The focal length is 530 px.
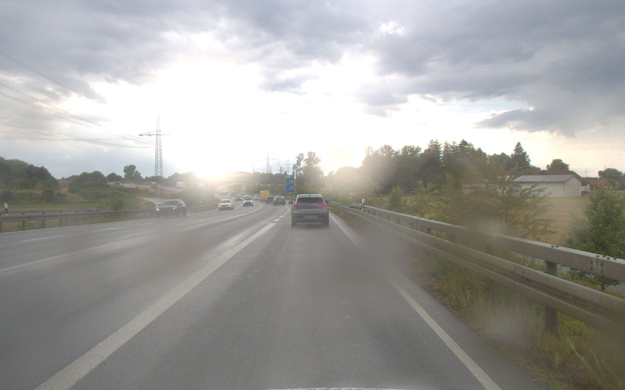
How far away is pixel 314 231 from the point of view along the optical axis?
2117cm

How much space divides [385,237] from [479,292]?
719 centimetres

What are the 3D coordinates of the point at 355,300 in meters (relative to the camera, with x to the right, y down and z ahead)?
(0.62, 1.44, 7.65)

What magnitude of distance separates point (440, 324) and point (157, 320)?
3364 mm

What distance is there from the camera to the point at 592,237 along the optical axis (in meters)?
20.4

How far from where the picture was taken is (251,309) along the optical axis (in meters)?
7.01

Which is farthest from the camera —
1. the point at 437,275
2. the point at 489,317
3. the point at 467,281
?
the point at 437,275

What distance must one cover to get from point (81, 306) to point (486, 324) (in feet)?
17.0

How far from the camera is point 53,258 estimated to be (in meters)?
12.7

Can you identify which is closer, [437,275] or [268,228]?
[437,275]

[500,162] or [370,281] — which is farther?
[500,162]

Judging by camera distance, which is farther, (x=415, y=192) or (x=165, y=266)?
(x=415, y=192)

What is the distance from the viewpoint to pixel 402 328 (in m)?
5.93

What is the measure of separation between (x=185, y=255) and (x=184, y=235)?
6905 mm

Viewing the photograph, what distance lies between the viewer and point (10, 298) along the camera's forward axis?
304 inches

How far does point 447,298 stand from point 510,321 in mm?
1934

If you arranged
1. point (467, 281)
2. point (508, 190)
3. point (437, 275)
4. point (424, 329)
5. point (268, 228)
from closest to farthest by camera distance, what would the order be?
1. point (424, 329)
2. point (467, 281)
3. point (437, 275)
4. point (268, 228)
5. point (508, 190)

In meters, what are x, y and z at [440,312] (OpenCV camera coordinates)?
(1.63, 1.43, 6.80)

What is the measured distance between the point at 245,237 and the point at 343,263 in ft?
26.2

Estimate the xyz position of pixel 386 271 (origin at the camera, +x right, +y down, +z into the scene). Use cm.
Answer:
(144, 142, 1034)

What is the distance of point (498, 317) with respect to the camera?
641cm

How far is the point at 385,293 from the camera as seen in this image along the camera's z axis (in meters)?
8.12

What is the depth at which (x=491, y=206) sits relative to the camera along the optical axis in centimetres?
3182
